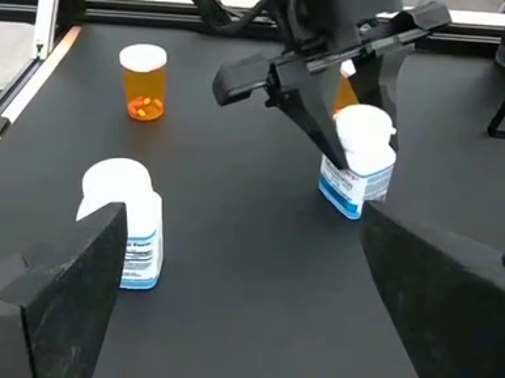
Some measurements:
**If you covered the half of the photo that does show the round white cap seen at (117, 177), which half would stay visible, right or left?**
right

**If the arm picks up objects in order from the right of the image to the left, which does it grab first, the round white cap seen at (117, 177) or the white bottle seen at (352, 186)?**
the white bottle

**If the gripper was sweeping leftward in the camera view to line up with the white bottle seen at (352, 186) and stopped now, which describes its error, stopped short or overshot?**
overshot

